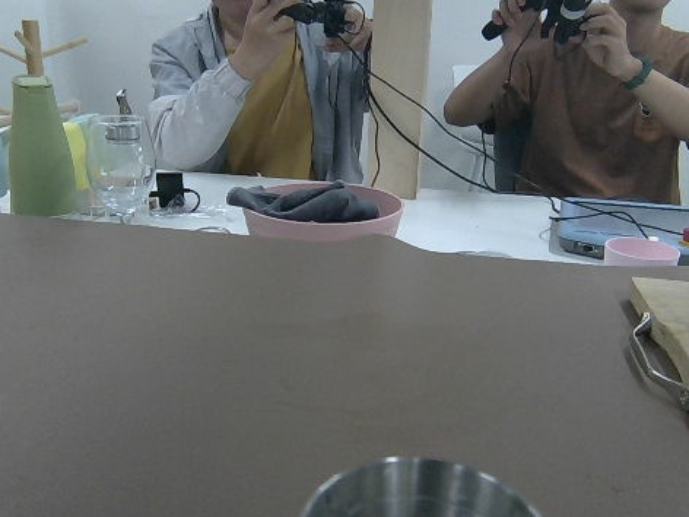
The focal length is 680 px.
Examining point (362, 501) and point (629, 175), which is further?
point (629, 175)

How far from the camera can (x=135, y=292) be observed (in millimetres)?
522

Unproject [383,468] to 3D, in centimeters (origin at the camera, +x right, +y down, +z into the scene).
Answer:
(0.8, 4.4, 14.3)

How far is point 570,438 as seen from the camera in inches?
14.06

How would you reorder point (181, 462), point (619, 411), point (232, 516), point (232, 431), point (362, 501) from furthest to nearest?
point (619, 411)
point (232, 431)
point (181, 462)
point (232, 516)
point (362, 501)

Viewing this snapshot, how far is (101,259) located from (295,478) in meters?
0.34

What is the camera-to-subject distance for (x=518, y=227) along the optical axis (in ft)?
3.55

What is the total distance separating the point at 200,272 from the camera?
1.857 ft

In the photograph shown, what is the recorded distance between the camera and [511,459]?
339 millimetres

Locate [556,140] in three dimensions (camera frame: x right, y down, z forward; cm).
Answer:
(47.1, -26.1, 151.3)

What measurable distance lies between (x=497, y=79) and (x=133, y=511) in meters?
1.40

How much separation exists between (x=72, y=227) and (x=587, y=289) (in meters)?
0.48

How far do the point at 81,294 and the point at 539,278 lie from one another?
37.2 centimetres

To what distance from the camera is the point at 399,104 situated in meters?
1.19

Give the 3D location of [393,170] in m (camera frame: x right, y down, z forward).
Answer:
(0.088, -0.159, 1.224)

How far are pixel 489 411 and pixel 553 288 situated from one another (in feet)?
0.69

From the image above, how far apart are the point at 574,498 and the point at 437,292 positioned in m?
0.24

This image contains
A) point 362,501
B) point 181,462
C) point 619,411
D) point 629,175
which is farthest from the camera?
point 629,175

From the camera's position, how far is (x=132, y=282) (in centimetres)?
54.1

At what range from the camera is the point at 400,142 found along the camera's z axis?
1205 mm

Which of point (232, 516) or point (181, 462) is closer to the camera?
point (232, 516)

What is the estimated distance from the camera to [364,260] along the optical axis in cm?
60.4
